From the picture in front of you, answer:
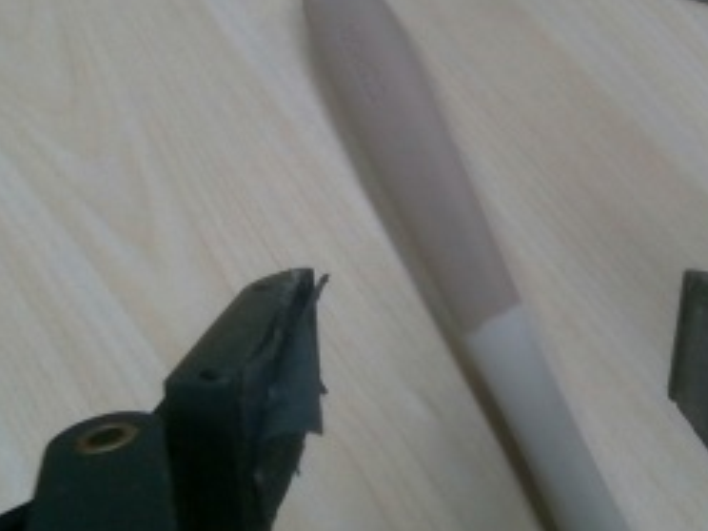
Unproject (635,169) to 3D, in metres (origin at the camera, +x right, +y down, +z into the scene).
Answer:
(0.077, -0.026, 0.162)

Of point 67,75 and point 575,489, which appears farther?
point 67,75

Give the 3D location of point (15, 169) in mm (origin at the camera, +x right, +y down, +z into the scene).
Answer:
(-83, -24, 166)

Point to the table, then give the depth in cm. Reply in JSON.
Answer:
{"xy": [7, 127], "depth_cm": 17.1}

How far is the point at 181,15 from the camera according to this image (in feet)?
0.603

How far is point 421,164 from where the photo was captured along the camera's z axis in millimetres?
160

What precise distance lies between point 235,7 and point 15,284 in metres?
0.095

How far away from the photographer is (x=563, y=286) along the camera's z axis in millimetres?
150

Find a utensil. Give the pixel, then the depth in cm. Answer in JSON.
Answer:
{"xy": [435, 195], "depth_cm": 15.7}

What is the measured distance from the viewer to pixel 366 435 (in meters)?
0.138

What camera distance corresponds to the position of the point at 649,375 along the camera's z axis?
0.460 feet

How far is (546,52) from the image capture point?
17.7 centimetres

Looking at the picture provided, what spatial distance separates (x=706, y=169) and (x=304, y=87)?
0.114 meters

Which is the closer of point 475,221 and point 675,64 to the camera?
point 475,221

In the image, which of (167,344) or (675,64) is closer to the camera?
(167,344)

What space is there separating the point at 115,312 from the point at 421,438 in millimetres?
76

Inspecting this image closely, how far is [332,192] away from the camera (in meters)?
0.161

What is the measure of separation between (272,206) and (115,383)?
5.4cm

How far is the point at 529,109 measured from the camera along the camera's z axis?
170 mm
